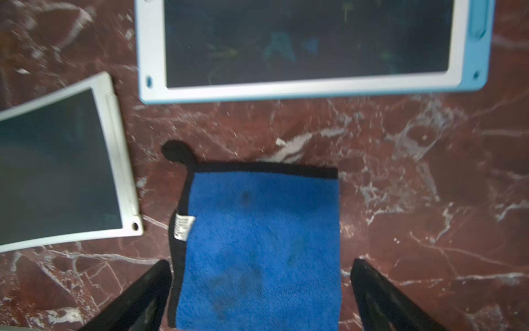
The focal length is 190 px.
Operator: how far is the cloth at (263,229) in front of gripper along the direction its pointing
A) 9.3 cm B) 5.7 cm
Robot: B
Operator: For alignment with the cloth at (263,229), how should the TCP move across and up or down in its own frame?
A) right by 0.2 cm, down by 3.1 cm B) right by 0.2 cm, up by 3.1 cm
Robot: A
